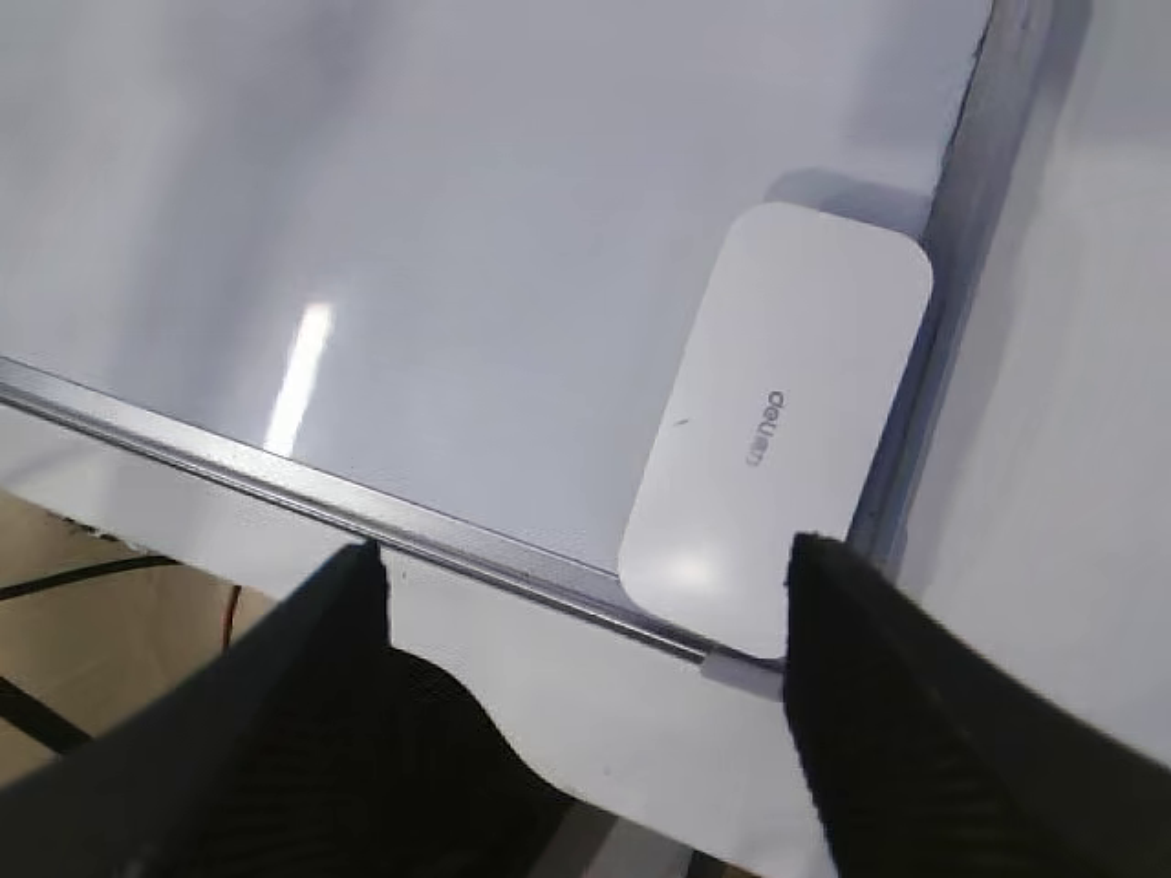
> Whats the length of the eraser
0.127 m.
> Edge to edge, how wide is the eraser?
0.059 m.
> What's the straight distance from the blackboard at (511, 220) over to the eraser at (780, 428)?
0.127 m.
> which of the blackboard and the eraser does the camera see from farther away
The blackboard.
